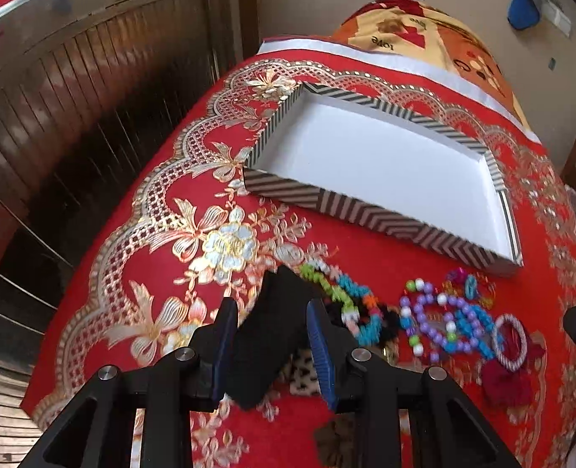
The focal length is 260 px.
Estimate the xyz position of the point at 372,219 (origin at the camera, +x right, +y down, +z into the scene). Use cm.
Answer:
(8.0, -1.4, 23.6)

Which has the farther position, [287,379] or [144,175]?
[144,175]

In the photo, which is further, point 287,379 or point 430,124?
point 430,124

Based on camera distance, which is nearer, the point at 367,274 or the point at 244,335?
the point at 244,335

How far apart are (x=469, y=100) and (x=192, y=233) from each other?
22.30 inches

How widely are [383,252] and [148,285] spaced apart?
0.223m

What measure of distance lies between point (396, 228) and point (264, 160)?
0.518 ft

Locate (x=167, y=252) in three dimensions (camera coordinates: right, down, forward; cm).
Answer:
(-11.4, 1.7, 22.9)

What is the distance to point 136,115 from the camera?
383 millimetres

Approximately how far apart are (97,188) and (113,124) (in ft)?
0.362

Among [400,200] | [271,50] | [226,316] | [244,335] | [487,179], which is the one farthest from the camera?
[271,50]

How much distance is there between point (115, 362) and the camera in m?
0.168

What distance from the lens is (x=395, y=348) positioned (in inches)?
7.50

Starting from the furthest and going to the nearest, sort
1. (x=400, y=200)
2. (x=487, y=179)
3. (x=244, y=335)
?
(x=487, y=179) > (x=400, y=200) > (x=244, y=335)

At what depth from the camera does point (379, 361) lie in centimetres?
7.2

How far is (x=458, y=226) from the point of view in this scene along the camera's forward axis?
26.2 centimetres

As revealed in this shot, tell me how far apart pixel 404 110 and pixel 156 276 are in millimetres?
397

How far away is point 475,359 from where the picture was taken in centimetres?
18.1

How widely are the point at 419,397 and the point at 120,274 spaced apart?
25.5cm

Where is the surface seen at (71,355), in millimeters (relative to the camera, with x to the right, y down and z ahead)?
(-204, 114, 162)

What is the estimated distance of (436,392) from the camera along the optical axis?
0.186 ft

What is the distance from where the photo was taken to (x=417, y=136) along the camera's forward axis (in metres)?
0.352

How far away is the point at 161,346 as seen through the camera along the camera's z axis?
182mm
